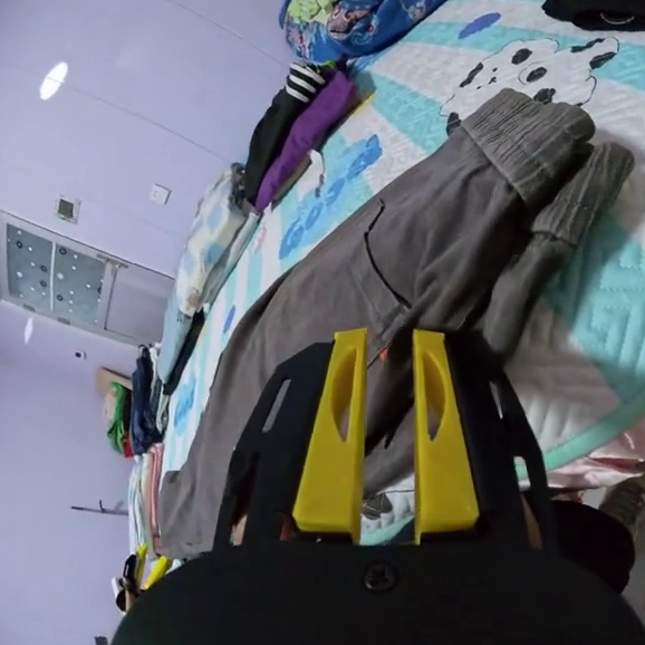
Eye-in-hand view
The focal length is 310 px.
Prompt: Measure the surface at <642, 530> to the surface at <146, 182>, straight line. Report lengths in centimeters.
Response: around 208.1 centimeters

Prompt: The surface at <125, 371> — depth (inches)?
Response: around 99.1 inches

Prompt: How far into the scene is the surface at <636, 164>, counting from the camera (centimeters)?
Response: around 9.8 centimeters

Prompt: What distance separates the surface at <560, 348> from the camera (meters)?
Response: around 0.132 meters

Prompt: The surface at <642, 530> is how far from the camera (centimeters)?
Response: around 23.1 centimeters

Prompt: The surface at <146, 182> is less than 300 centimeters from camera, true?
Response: yep

